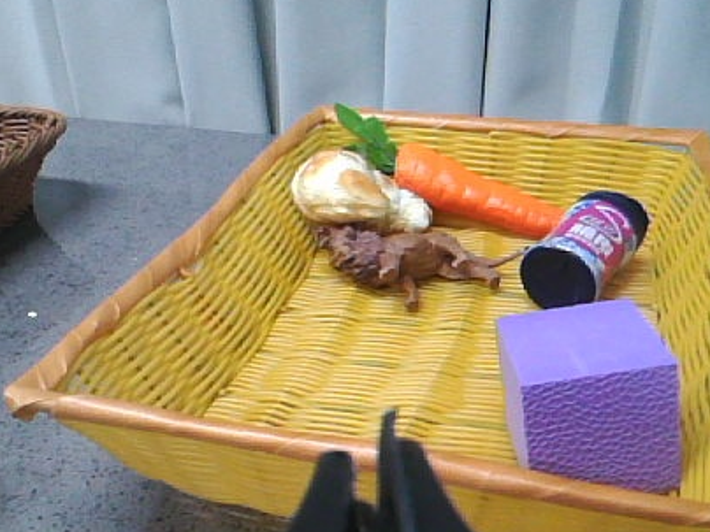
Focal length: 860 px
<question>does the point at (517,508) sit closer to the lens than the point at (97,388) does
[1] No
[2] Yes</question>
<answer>2</answer>
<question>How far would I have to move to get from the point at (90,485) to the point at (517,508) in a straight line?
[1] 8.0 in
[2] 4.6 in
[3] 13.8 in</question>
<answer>1</answer>
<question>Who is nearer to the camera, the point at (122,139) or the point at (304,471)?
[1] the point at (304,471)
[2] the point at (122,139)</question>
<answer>1</answer>
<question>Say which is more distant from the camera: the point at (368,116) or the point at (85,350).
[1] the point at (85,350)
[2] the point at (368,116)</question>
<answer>2</answer>
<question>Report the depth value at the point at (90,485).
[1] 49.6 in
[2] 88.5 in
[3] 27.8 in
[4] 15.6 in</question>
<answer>4</answer>
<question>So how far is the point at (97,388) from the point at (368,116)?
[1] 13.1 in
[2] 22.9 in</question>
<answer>1</answer>
